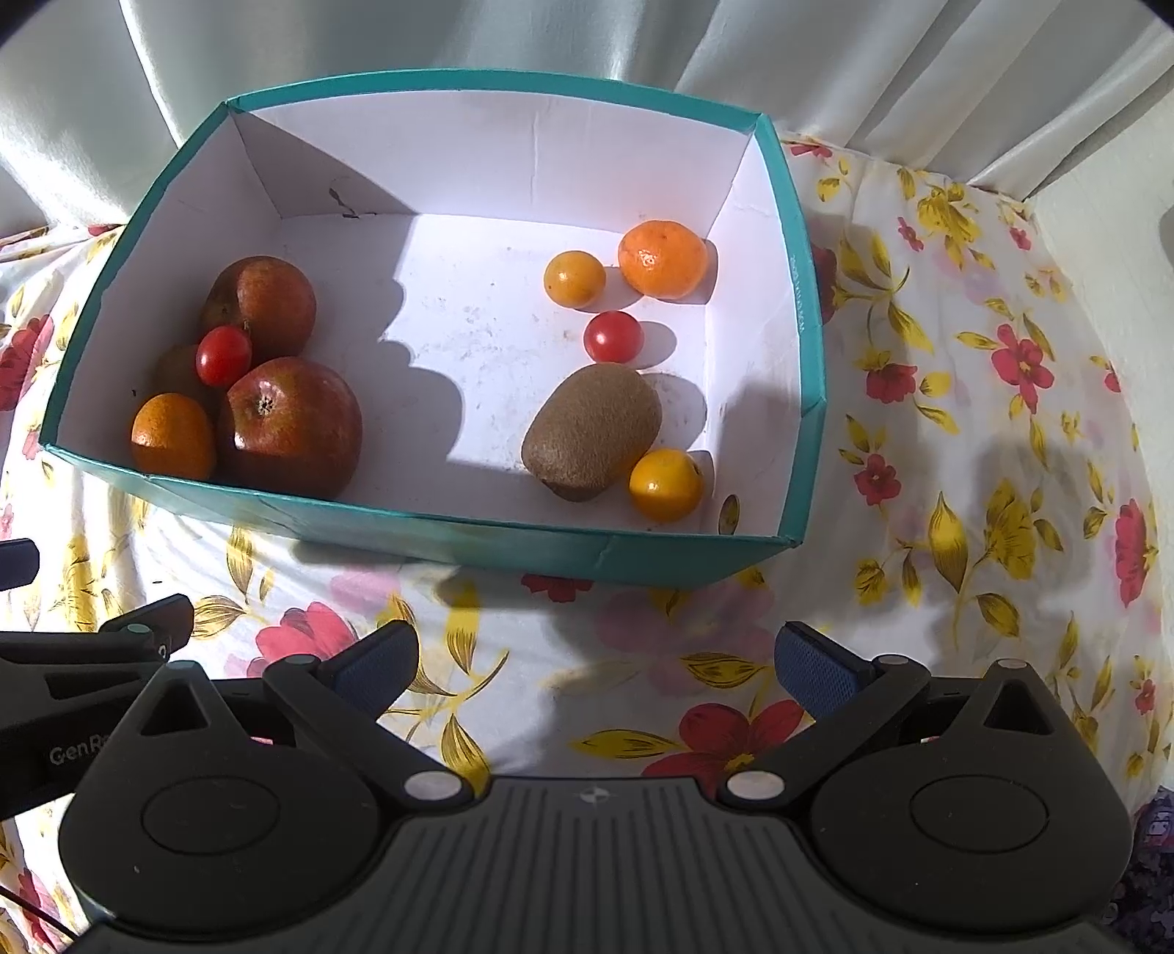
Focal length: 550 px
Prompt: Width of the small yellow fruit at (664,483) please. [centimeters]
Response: 3.3 centimeters or so.

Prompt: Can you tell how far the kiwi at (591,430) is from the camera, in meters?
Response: The kiwi at (591,430) sits about 0.231 meters away.

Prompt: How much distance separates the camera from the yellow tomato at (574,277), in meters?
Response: That's 0.262 meters.

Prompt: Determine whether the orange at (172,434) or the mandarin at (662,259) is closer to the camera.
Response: The closer one is the orange.

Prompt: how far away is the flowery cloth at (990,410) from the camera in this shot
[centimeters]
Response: Maybe 29.8 centimeters.

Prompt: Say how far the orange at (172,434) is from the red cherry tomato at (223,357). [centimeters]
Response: Roughly 4.3 centimeters.

